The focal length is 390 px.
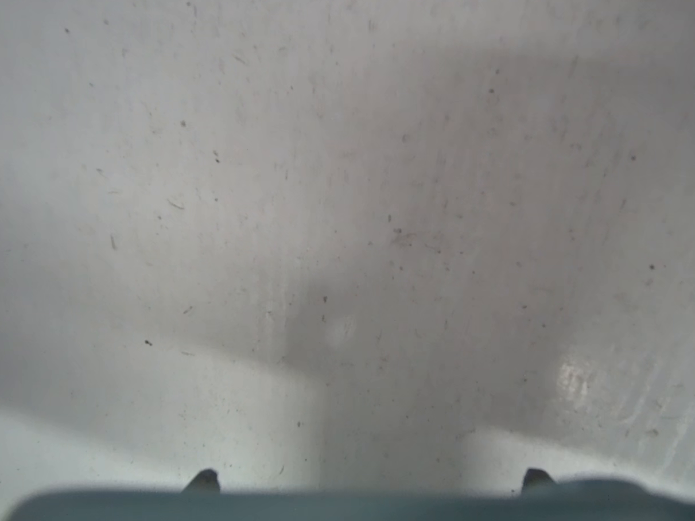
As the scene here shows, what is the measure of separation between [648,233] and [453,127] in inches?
2.03

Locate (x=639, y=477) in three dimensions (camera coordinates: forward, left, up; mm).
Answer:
(103, -82, -57)

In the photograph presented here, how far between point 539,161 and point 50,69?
14.4 centimetres

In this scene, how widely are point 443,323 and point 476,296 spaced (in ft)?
0.039

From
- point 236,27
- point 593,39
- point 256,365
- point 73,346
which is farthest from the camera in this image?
point 73,346

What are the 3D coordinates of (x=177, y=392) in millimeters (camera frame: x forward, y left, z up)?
(142, 62, -46)

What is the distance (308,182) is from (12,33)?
103mm

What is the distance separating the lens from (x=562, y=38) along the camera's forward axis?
0.278 ft

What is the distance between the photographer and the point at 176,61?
0.365 feet

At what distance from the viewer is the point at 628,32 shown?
0.081 m

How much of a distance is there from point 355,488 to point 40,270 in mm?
136

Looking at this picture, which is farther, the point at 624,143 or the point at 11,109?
the point at 11,109

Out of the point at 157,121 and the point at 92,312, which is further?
the point at 92,312

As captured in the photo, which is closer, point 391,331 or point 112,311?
point 391,331

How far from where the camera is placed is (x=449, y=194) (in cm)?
9.9

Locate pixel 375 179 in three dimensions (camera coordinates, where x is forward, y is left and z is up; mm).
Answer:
(104, -8, 20)

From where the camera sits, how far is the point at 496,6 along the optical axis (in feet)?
0.285

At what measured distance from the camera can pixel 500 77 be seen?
90 millimetres

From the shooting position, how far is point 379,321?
0.113m

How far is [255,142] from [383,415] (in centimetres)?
8.6

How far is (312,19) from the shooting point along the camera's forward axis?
0.323 ft

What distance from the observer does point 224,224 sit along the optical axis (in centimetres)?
11.9

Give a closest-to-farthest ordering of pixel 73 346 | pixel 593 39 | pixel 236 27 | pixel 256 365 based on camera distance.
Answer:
pixel 593 39 < pixel 236 27 < pixel 256 365 < pixel 73 346
